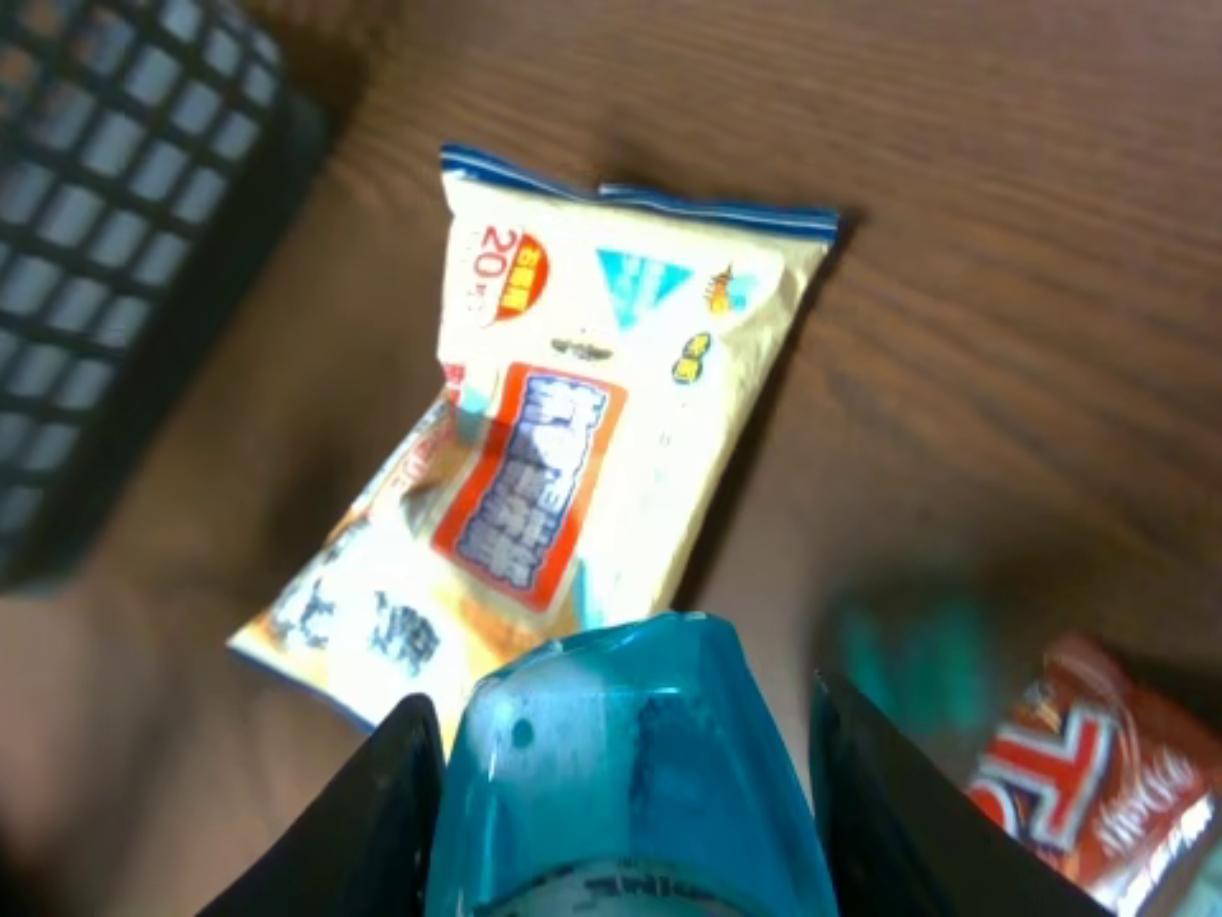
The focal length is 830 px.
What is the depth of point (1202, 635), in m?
0.202
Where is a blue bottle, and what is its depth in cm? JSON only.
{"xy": [622, 811], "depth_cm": 7.5}
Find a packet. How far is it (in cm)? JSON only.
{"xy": [1098, 778], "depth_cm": 18.1}
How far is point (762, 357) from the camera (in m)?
0.265
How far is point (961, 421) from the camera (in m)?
0.244
